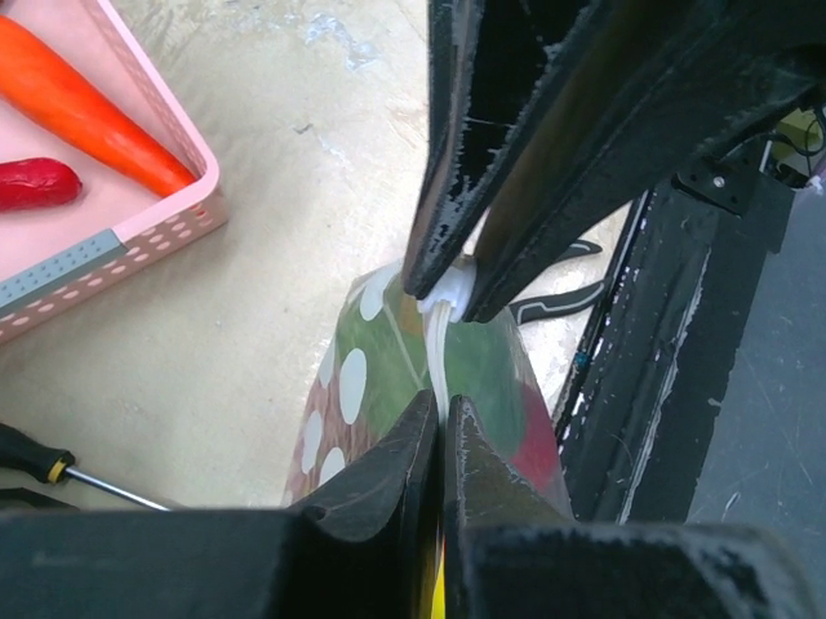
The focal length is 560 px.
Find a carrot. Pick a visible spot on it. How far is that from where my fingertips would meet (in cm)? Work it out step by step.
Where the fingertips would meet: at (446, 404), depth: about 14.8 cm
Carrot: at (9, 61), depth: about 33.4 cm
Forward = object depth - fingertip depth = 33.4 - 14.8 = 18.6 cm
Right of the fingertips: about -27.4 cm
Down from the fingertips: about -17.6 cm
Straight-line distance = sqrt(forward^2 + right^2 + down^2) = sqrt(18.6^2 + (-27.4)^2 + (-17.6)^2) = 37.5 cm
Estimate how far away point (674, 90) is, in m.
0.068
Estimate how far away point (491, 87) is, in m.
0.074
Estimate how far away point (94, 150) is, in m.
0.350
